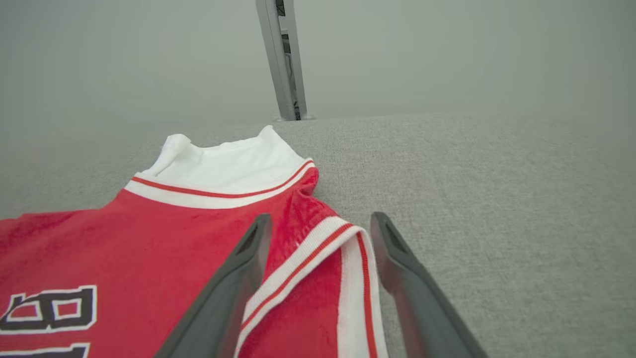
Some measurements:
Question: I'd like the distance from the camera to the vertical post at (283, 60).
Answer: 495mm

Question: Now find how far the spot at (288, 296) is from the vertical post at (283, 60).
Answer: 478mm

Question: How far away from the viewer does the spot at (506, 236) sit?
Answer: 152mm

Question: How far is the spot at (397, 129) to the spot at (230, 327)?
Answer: 253mm

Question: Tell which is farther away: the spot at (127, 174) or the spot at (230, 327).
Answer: the spot at (127, 174)

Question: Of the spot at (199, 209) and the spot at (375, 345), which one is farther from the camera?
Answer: the spot at (199, 209)

